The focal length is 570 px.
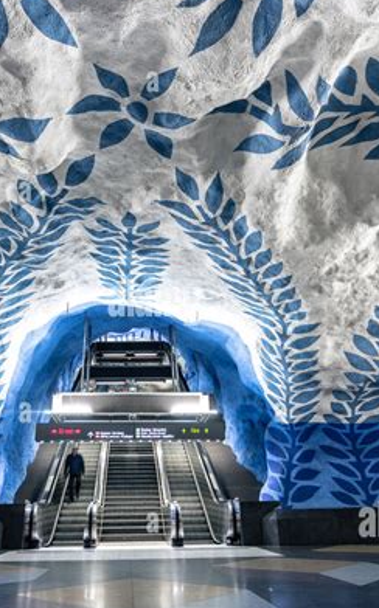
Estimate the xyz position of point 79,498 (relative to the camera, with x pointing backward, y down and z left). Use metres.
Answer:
(-13.99, 4.99, 2.80)

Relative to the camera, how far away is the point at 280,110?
6070 mm

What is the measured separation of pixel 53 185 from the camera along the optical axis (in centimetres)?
682

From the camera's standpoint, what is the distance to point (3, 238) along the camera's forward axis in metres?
7.57

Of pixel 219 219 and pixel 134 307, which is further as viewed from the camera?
pixel 134 307

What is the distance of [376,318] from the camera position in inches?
353

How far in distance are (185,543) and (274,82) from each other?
334 inches

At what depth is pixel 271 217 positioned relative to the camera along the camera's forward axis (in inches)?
297

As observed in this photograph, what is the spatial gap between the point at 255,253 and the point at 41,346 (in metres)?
6.45

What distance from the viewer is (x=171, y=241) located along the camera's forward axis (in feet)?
28.0

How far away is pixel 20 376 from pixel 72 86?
725 cm

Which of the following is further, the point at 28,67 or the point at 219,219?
the point at 219,219

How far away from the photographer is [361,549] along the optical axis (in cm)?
823

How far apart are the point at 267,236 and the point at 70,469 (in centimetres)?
826

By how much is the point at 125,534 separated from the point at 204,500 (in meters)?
2.32

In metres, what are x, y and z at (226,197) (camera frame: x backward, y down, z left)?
(-7.25, -1.32, -0.44)

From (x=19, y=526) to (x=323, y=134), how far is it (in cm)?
791

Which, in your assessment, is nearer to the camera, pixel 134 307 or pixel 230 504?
pixel 230 504

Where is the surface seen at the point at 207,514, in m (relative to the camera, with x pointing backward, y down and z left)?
(-12.67, 4.83, -0.40)

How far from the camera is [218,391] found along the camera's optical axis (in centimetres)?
1774

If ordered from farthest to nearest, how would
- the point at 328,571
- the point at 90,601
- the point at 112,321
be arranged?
the point at 112,321, the point at 328,571, the point at 90,601

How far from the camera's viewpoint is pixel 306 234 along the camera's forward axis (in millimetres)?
7781

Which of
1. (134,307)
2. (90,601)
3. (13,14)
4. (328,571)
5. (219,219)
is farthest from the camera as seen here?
(134,307)
